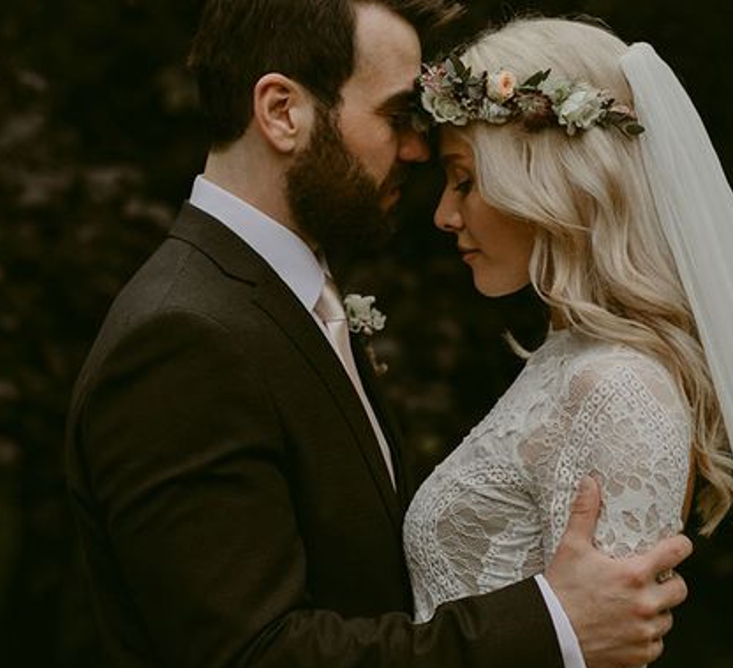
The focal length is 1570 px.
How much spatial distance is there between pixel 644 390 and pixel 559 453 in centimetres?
15

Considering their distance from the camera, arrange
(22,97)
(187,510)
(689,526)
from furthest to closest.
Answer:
(689,526), (22,97), (187,510)

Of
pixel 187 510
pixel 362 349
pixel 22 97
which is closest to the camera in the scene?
pixel 187 510

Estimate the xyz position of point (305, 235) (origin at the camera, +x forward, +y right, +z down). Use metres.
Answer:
(2.48, -0.10, -0.16)

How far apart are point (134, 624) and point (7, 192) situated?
1459mm

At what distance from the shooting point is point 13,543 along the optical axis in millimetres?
5321

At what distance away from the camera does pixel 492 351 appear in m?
4.70

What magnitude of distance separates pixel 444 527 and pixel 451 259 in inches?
85.2

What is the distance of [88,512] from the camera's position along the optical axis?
7.76 feet

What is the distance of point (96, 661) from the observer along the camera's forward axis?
16.7ft

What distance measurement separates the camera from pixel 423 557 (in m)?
2.37

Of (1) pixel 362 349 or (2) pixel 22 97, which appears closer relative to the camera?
(1) pixel 362 349

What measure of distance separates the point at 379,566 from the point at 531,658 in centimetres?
33

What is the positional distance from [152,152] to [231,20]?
6.45 ft

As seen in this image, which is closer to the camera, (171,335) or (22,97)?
(171,335)

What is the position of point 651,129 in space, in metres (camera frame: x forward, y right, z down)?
(2.37, 0.43, -0.31)

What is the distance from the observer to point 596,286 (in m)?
2.38

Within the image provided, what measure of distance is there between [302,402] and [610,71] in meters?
0.70

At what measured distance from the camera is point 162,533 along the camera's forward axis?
2.15m

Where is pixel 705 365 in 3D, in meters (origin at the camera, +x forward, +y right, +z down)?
(2.36, 0.51, 0.05)

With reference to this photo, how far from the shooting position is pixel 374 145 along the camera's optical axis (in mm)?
2465

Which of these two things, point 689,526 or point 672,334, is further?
point 689,526

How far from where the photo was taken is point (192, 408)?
2.17m
